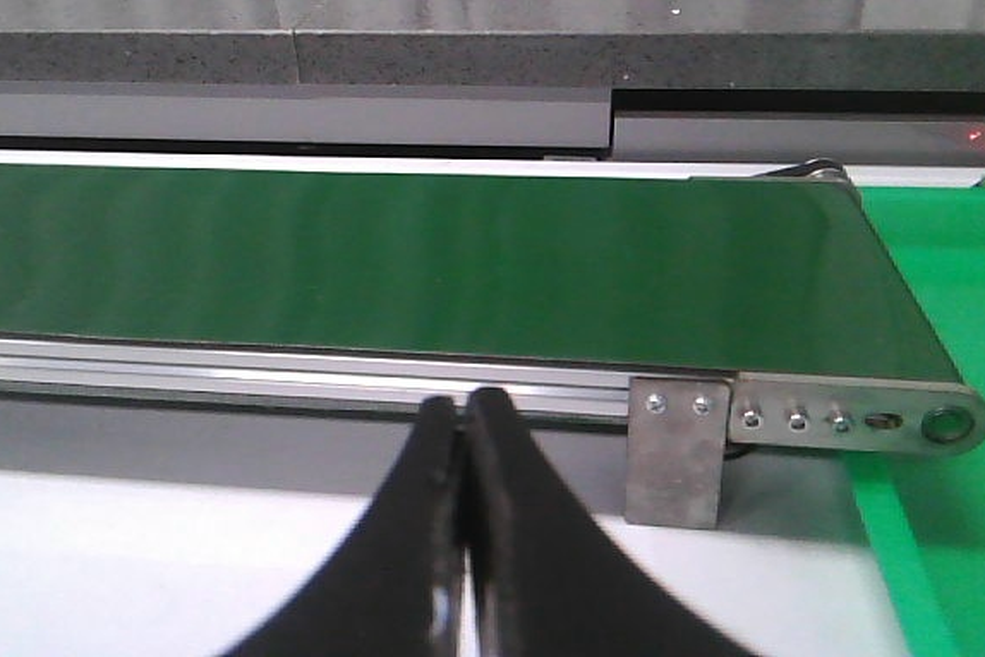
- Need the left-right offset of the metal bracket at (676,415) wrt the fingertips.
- Right by 72 millimeters
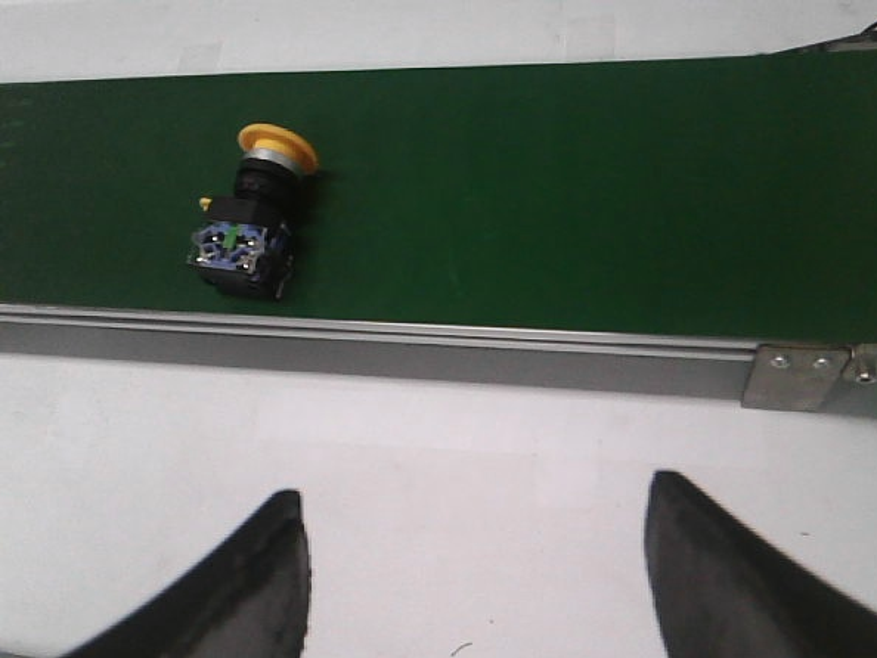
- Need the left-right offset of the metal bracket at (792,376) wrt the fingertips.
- Right by 131 millimeters
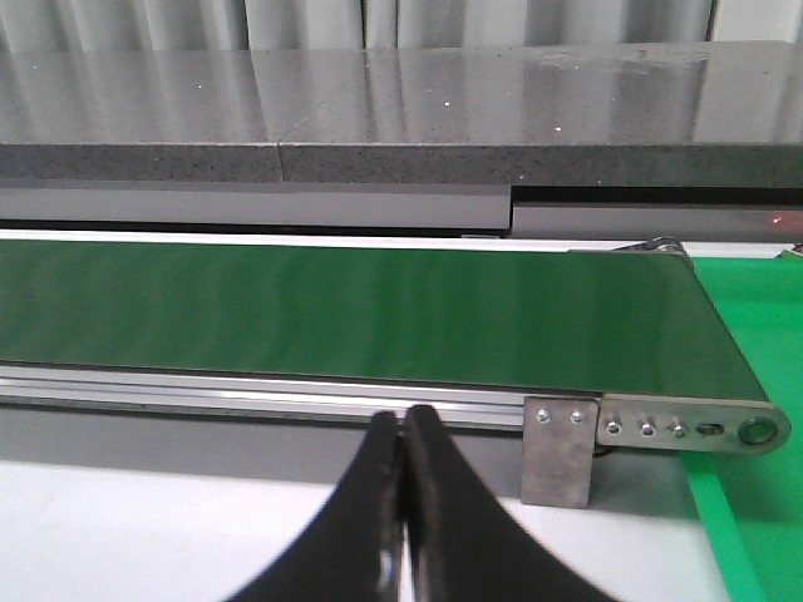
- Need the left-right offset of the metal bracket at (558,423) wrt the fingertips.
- Right by 71 millimeters
